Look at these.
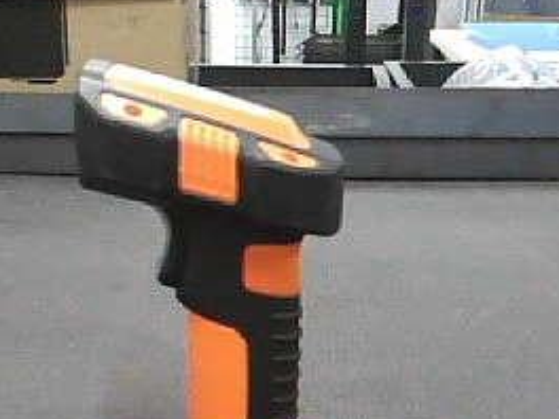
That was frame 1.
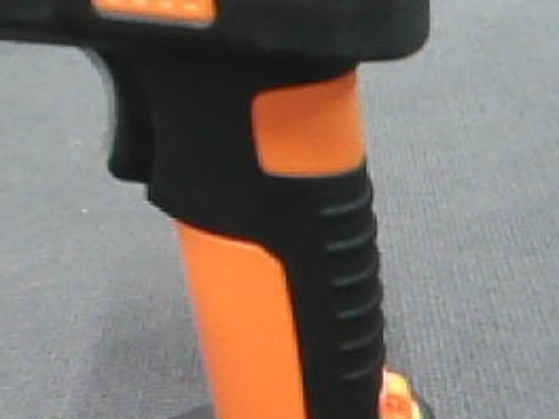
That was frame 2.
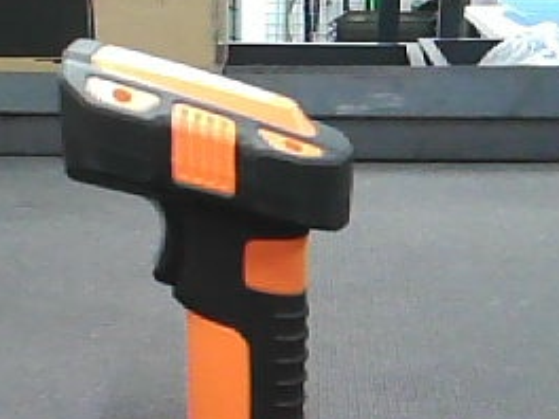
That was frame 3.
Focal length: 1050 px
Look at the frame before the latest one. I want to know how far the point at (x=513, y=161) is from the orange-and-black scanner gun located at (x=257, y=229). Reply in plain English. Straight line: 23.0 centimetres.
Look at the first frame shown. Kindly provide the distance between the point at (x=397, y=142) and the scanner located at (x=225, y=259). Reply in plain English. About 62.2 centimetres, straight-line.
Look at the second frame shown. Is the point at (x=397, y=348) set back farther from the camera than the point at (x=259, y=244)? yep
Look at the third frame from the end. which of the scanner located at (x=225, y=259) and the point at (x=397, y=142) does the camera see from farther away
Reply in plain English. Looks like the point at (x=397, y=142).
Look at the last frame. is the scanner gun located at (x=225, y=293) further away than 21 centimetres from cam yep
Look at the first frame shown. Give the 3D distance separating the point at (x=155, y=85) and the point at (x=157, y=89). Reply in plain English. They're about 0.4 centimetres apart.
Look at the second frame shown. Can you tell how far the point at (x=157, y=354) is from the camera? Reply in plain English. Close to 34.6 centimetres.
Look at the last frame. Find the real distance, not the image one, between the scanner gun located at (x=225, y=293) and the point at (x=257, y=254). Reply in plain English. Just about 1.8 centimetres.
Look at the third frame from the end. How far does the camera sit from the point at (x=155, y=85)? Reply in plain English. Its depth is about 38.6 centimetres.
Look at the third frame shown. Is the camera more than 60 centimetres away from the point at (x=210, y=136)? nope
